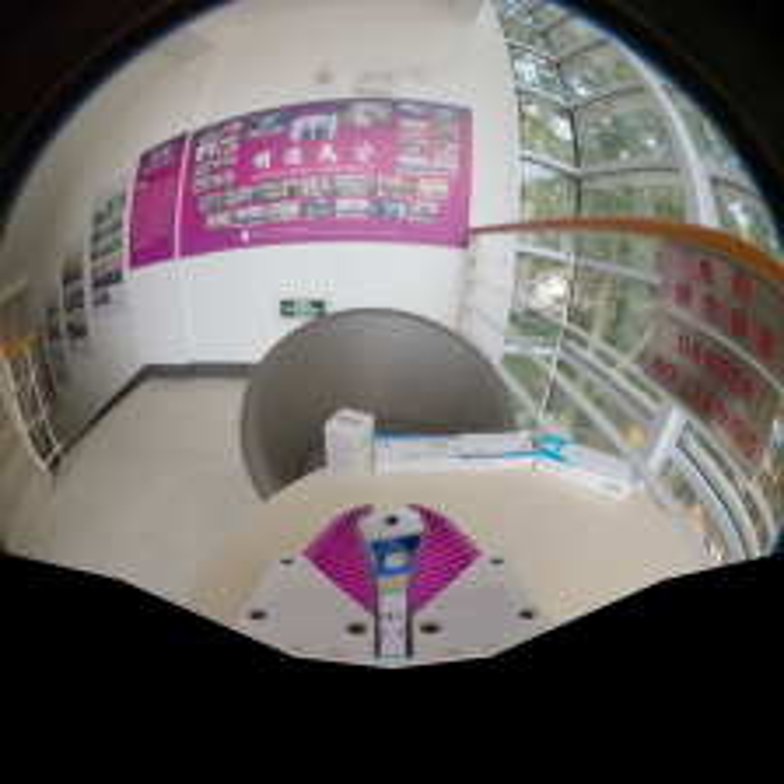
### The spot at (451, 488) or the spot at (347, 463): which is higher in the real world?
the spot at (347, 463)

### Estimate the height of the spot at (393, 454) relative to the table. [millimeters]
16 mm

